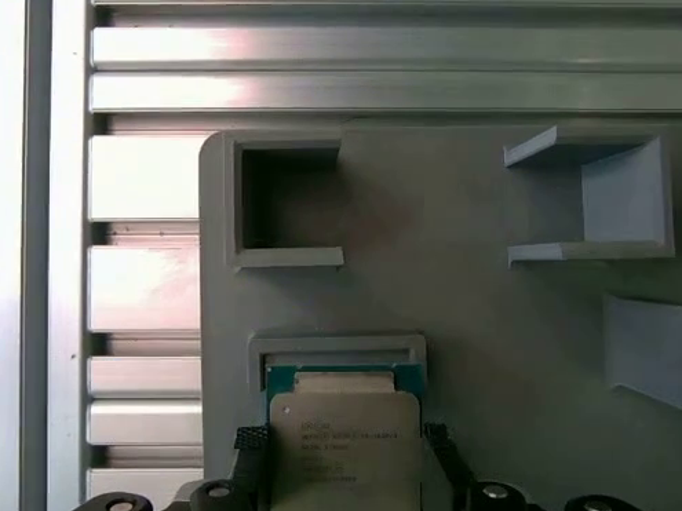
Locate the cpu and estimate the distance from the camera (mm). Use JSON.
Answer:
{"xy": [342, 485], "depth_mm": 155}

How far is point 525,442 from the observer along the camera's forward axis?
0.196 metres

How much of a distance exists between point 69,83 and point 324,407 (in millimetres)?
146

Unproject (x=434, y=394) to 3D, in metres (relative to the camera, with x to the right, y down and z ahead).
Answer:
(0.032, 0.048, 0.193)

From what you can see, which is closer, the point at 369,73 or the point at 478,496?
the point at 478,496

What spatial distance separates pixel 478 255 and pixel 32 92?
172 millimetres

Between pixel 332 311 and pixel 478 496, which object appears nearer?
pixel 478 496

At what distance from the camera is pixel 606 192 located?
7.18 inches

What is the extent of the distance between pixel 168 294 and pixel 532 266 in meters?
0.129

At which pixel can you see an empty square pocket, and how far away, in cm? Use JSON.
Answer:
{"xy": [287, 210], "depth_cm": 19.1}

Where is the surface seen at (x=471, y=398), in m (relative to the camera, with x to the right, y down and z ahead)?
(0.045, 0.050, 0.194)

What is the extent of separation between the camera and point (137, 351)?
19.6 cm

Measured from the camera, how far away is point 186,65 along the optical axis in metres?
0.195

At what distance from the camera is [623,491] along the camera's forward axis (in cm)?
19.8

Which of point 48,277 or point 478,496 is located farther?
point 48,277

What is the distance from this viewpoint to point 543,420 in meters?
0.196

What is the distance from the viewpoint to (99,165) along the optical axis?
0.193m

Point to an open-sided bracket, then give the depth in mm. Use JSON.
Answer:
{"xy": [626, 194], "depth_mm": 173}

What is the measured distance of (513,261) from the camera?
0.192 m

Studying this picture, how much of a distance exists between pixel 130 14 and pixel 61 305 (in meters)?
0.110
